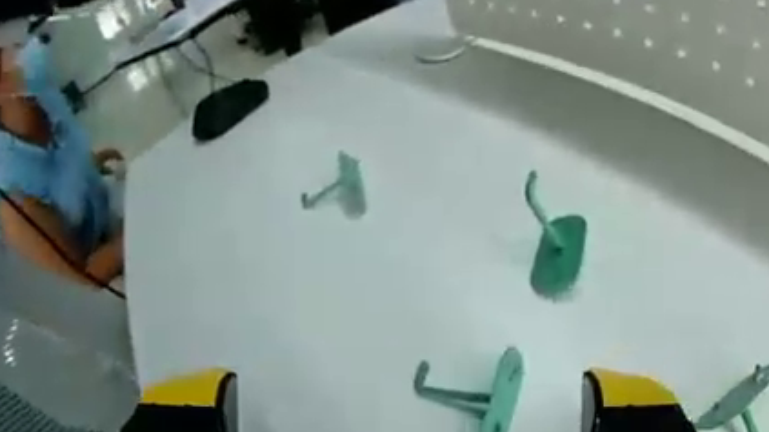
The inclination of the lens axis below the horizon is 43 degrees.
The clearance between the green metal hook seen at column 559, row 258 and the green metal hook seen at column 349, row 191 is 103 mm.
